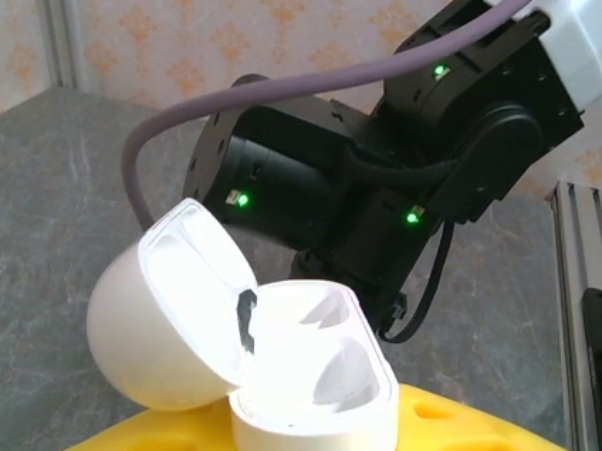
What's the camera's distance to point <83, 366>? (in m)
0.423
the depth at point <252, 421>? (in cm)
6.3
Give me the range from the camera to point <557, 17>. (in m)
0.216
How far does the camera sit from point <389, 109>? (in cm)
27.9
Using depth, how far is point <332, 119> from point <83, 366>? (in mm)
292
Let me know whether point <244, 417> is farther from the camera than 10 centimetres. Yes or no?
no
